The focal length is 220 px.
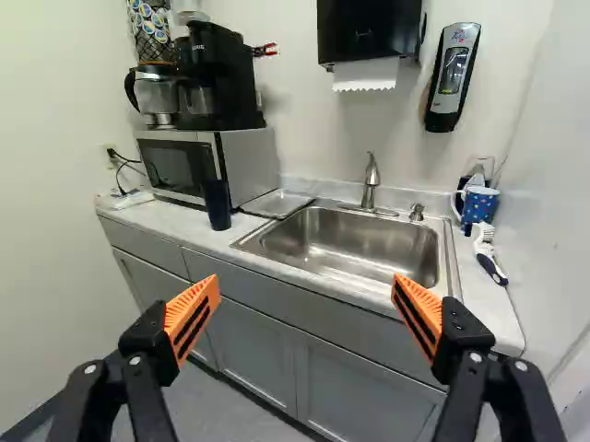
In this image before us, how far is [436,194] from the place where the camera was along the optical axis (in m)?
0.88

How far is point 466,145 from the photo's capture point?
31.17 inches

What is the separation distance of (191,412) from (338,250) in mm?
1012

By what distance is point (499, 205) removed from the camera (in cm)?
67.2

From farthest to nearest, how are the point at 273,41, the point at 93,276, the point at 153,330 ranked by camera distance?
the point at 93,276 > the point at 273,41 > the point at 153,330

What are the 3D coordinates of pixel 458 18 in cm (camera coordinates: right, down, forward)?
(47.9, -65.4, 65.0)

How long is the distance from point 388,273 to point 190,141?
90.9 centimetres

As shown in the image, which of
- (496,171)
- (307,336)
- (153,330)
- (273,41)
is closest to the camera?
(153,330)

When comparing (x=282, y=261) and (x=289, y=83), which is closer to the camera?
(x=282, y=261)

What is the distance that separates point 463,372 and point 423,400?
615mm

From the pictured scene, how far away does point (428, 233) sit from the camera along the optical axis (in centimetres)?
79.3

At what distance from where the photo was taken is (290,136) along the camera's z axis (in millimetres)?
1090

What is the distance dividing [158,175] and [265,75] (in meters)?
0.68

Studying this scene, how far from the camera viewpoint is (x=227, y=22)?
0.99m

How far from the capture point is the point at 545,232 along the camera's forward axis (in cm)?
38.8

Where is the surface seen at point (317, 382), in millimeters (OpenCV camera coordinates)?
(48, 503, 726)

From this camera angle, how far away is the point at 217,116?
0.88 m

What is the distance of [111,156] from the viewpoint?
1019 millimetres

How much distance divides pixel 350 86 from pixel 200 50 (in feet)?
1.67

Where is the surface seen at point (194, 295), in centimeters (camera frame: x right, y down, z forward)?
(-7.3, 4.3, 14.8)

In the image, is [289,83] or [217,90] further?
[289,83]

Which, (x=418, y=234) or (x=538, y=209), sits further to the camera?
(x=418, y=234)

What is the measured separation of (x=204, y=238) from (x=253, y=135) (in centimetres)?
47.6
